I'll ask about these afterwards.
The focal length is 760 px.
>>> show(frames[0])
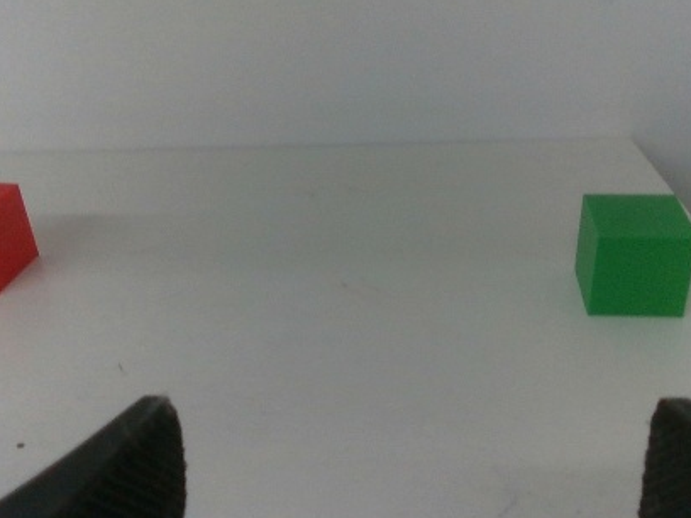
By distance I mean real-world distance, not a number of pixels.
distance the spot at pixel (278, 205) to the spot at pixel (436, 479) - 28.5 centimetres
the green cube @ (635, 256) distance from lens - 39.6 centimetres
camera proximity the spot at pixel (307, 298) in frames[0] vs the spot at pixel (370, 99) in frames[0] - the spot at pixel (307, 298) in frames[0]
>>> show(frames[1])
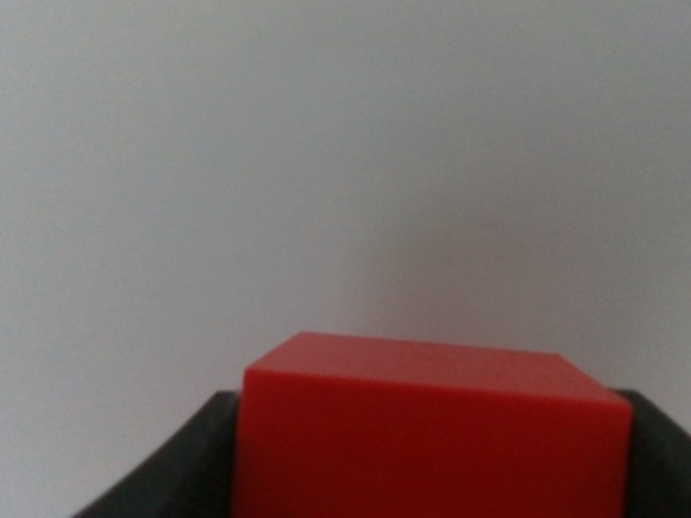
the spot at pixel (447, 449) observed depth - 10.1 centimetres
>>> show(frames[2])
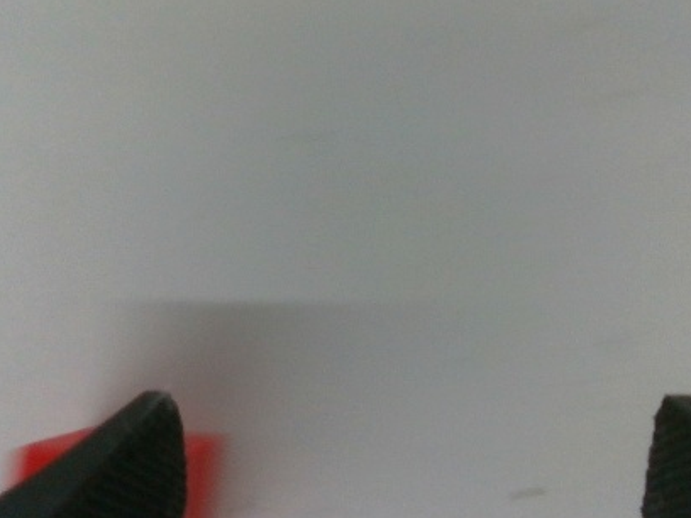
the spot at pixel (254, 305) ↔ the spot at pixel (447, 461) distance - 9.1 centimetres
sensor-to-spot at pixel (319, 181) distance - 29.5 centimetres
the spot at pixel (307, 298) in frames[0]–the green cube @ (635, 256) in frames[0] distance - 18.2 centimetres
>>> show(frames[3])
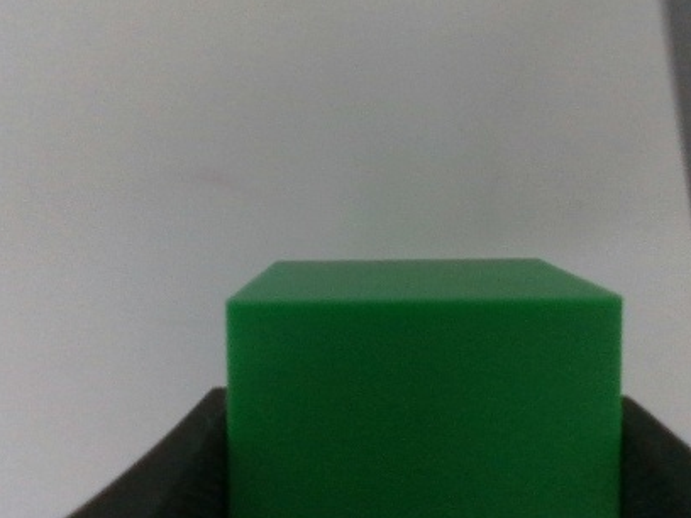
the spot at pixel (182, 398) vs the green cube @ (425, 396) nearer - the green cube @ (425, 396)
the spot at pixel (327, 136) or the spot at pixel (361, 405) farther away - the spot at pixel (327, 136)
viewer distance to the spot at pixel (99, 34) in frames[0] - 60.2 centimetres
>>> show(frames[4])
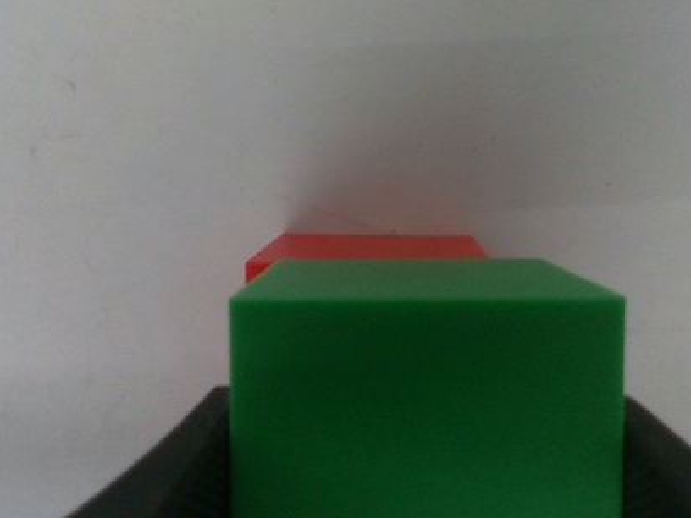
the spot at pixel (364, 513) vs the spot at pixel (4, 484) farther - the spot at pixel (4, 484)
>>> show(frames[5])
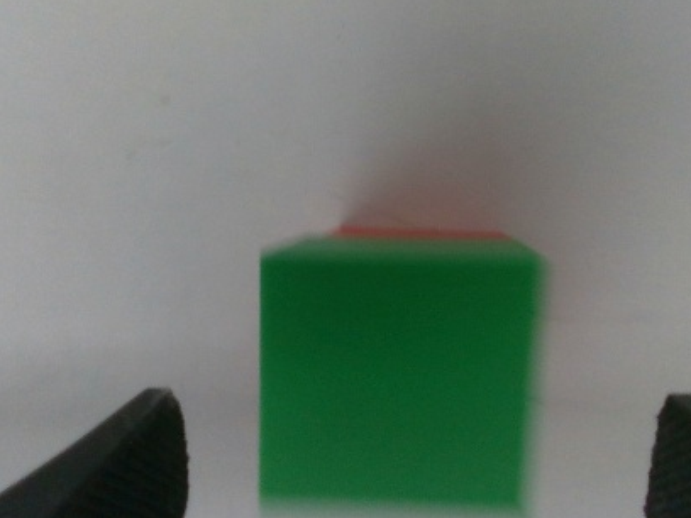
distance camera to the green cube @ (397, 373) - 13.0 centimetres
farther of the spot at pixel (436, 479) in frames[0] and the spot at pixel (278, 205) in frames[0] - the spot at pixel (278, 205) in frames[0]
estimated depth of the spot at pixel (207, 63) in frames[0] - 60.8 centimetres
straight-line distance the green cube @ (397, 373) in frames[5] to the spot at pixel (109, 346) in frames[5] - 13.4 centimetres
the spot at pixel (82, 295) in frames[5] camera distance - 23.7 centimetres
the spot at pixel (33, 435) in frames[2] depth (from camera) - 29.2 centimetres
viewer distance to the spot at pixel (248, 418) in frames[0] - 35.9 centimetres
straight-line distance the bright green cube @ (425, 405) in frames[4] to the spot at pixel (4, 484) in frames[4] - 15.1 centimetres
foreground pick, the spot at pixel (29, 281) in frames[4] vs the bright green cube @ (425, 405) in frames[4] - the bright green cube @ (425, 405) in frames[4]
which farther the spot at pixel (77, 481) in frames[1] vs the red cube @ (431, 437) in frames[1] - the spot at pixel (77, 481) in frames[1]
